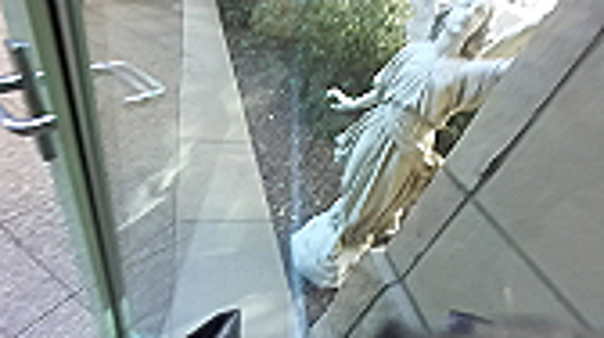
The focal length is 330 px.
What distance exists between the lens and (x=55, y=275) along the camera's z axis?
4.210 feet

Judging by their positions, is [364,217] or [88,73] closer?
[88,73]

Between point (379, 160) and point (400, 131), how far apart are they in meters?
0.13

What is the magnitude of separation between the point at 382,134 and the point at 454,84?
25.0 centimetres

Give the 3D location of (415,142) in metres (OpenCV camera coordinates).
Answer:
(0.352, -0.084, 1.000)

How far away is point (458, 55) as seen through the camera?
905 millimetres

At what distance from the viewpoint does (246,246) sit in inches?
61.55

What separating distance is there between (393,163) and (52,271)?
1.38 meters

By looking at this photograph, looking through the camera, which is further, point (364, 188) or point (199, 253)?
point (199, 253)

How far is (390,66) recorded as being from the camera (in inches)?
40.65

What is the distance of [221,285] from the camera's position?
1399 mm

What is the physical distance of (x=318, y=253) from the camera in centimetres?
138.5

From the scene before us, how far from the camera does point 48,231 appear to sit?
1.38 metres

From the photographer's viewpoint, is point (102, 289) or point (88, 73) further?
point (102, 289)

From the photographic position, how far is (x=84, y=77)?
50.9cm

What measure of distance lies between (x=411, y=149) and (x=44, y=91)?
2.965 ft

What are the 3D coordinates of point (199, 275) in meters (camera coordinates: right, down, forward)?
(-0.437, 0.459, 1.402)

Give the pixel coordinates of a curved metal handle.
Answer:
(30, 120)
